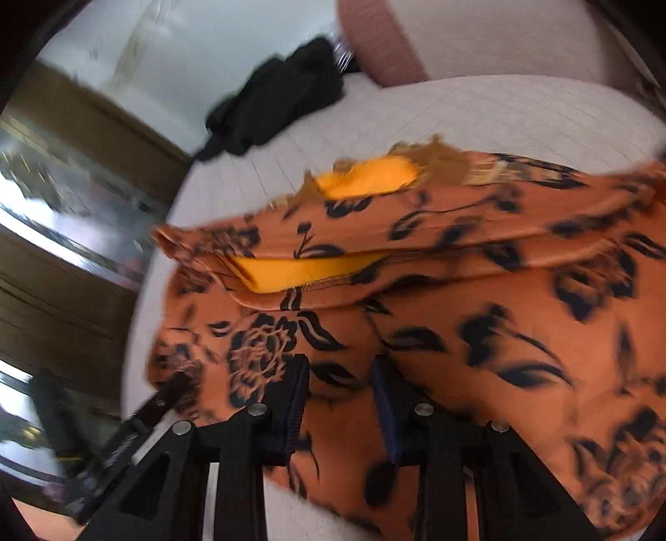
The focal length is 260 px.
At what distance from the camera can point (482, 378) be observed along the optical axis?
0.11 meters

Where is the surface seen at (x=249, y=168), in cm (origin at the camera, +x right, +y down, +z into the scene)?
(-15.5, -21.7, 39.0)

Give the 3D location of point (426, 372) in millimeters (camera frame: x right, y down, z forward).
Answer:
(45, 41, 123)

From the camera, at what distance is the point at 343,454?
0.12m

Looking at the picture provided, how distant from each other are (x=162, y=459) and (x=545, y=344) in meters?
0.17

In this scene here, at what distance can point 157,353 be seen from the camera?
0.830 feet

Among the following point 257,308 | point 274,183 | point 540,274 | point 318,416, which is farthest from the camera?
point 274,183

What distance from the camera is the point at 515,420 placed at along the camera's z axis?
0.09 m

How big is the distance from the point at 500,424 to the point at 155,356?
1.122ft

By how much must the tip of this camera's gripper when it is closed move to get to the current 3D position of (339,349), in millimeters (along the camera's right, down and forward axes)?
(0, -3, 19)

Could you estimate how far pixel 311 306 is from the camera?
164 millimetres

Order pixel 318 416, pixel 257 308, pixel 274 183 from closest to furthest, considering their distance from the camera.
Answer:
pixel 318 416 → pixel 257 308 → pixel 274 183

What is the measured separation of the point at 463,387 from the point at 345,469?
0.257ft

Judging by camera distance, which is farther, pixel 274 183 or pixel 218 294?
pixel 274 183

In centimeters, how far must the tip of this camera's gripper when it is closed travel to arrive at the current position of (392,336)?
3.3

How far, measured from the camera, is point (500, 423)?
6.8cm

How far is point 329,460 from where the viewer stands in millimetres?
122

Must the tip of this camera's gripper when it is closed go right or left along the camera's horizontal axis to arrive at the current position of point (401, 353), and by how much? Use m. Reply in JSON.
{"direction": "right", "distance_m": 0.032}

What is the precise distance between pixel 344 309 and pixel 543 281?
4.81 inches

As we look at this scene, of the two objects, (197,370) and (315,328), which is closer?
(315,328)

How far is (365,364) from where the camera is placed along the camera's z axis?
0.14m

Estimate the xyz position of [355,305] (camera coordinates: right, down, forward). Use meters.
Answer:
(0.010, 0.008, 0.155)

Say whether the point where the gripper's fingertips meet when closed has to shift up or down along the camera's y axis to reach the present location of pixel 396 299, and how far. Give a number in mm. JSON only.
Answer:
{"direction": "up", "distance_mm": 32}

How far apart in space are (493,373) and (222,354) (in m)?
0.20

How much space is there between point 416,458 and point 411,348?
6.9 cm

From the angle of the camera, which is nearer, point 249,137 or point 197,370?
point 197,370

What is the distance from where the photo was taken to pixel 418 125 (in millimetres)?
233
